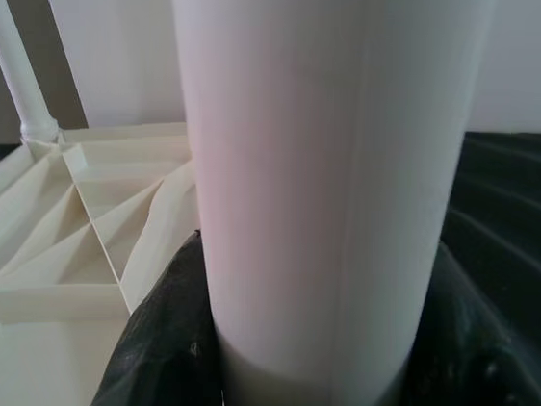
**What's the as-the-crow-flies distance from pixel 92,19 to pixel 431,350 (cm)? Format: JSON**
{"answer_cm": 54.3}

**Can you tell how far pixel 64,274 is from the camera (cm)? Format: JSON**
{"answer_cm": 30.6}

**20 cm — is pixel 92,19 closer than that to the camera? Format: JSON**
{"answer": false}

